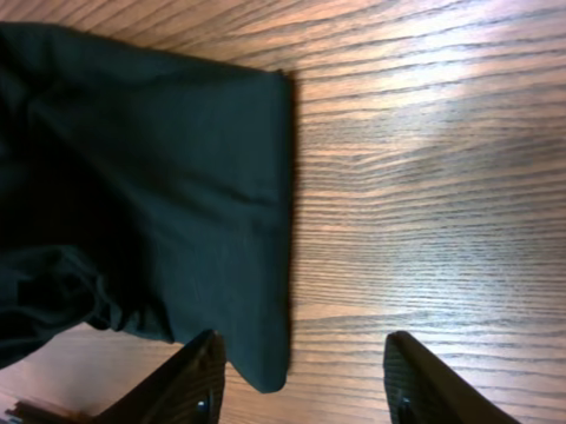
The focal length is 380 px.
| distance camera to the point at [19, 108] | 0.239 meters |
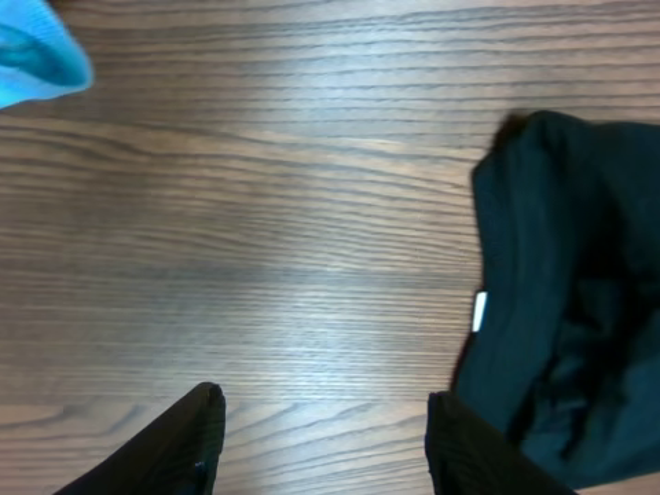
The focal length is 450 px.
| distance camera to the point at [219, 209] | 0.231 meters |
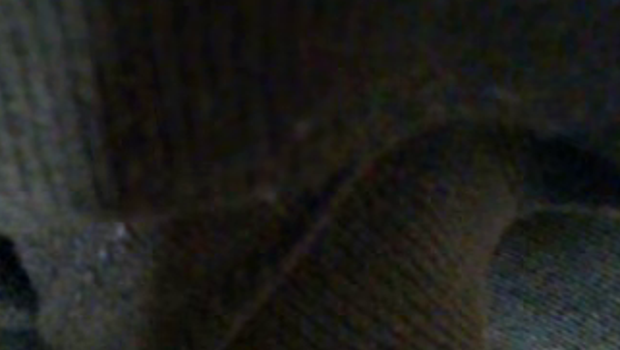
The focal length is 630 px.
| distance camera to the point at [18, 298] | 0.077 meters |
